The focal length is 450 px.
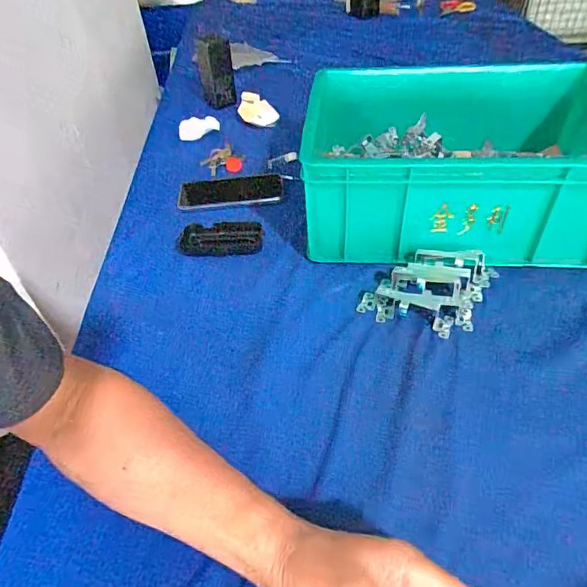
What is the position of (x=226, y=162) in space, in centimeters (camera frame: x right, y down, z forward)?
(-11.6, -22.7, 78.6)

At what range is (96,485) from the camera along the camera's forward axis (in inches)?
14.30

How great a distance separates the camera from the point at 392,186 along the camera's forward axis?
0.507 metres

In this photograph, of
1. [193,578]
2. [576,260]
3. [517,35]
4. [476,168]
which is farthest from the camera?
[517,35]

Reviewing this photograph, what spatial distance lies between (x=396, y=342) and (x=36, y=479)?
366mm

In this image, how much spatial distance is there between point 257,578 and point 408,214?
0.399 meters

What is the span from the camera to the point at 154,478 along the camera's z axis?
344mm

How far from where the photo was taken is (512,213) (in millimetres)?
520

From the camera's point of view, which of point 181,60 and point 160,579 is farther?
point 181,60

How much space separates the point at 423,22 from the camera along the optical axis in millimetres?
1456

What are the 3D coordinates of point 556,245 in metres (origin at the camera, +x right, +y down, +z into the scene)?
(0.313, -0.057, 0.539)

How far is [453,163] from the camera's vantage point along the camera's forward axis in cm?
47.2

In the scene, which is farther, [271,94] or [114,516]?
[271,94]

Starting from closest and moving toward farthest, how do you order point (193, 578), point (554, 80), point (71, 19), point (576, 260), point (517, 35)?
1. point (193, 578)
2. point (576, 260)
3. point (554, 80)
4. point (71, 19)
5. point (517, 35)

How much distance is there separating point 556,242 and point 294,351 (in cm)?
33.5

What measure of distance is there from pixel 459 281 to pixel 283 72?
836mm

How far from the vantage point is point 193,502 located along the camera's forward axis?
331 millimetres

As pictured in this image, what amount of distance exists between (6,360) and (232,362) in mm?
291

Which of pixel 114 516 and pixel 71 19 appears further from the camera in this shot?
pixel 71 19

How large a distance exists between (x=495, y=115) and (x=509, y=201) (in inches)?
11.68

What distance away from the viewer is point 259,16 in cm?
163.3

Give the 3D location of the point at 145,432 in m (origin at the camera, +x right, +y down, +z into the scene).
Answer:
(-0.118, 0.110, 0.362)

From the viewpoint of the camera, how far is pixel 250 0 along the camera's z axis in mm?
1661
